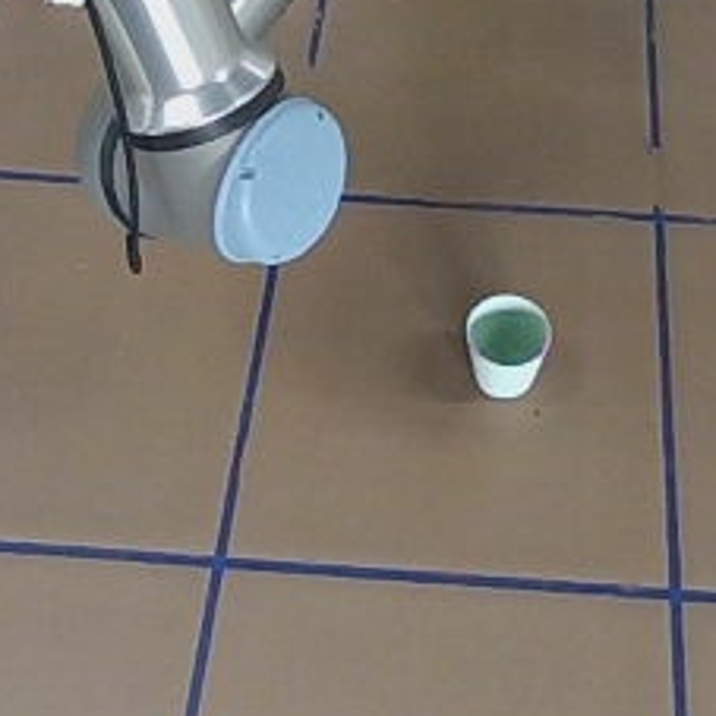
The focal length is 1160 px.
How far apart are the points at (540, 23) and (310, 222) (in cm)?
66.6
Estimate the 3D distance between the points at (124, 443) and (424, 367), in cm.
29.0
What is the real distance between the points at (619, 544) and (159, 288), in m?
0.518
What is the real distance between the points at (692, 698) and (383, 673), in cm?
25.5
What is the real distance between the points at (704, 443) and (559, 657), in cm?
24.5
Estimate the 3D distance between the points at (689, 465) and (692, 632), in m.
0.153
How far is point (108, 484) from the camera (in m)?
1.062
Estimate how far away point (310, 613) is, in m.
0.998
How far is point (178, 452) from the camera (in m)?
1.084
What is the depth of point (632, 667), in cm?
97.2
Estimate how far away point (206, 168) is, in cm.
76.9
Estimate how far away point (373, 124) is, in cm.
130.8
